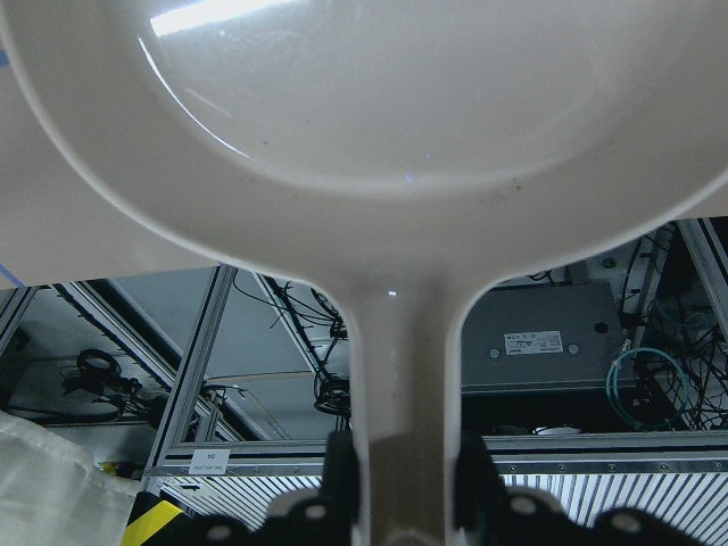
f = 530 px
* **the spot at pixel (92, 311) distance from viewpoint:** 184 cm
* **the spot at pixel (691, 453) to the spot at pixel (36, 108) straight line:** 99 cm
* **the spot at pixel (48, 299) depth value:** 181 cm
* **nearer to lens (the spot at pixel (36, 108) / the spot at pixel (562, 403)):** the spot at pixel (36, 108)
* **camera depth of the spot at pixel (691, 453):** 84 cm
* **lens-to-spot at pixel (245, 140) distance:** 19 cm
